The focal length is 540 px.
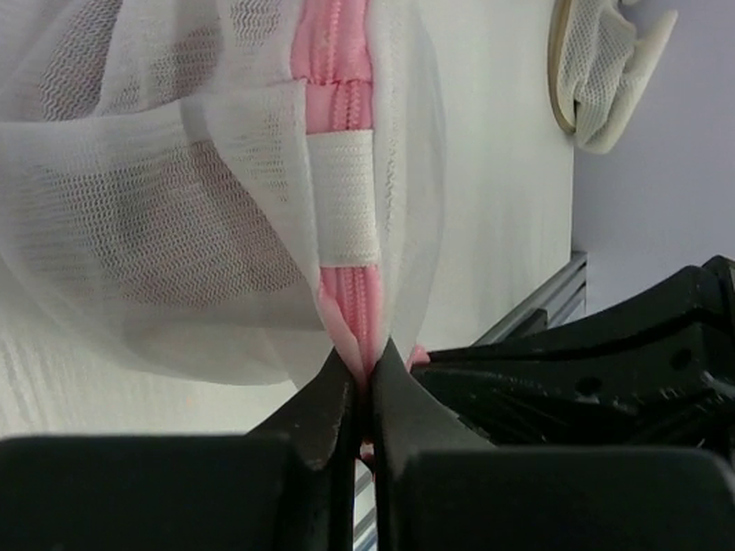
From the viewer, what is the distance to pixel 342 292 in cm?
11.4

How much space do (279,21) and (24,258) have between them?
9.9 centimetres

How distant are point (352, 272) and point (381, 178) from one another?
20 millimetres

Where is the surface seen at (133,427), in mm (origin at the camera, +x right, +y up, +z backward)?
(-88, -57, -201)

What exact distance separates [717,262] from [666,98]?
0.55 m

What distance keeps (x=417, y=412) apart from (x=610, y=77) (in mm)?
548

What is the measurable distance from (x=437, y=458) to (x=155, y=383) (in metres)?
0.20

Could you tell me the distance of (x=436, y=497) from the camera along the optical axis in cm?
3.3

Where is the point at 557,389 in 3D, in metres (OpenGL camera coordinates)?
(0.069, -0.041, -0.196)

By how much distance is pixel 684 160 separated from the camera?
65.4 centimetres

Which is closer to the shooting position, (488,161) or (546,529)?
(546,529)

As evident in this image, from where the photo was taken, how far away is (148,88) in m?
0.13

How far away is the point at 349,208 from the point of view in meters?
0.11

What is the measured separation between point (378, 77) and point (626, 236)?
0.70 metres

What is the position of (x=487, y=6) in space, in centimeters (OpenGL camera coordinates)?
(9.3, 20.9, -41.6)

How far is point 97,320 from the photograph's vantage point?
0.16m

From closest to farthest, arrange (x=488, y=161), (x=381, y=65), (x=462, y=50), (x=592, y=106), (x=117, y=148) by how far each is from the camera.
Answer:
(x=381, y=65) → (x=117, y=148) → (x=462, y=50) → (x=488, y=161) → (x=592, y=106)

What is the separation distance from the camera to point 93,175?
0.14m

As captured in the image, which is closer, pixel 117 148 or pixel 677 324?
pixel 117 148

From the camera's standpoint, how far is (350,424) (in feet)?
0.28

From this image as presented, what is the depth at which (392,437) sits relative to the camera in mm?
79

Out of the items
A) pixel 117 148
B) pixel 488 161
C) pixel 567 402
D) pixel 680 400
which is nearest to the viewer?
pixel 117 148

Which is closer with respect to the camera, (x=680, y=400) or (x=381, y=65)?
(x=381, y=65)
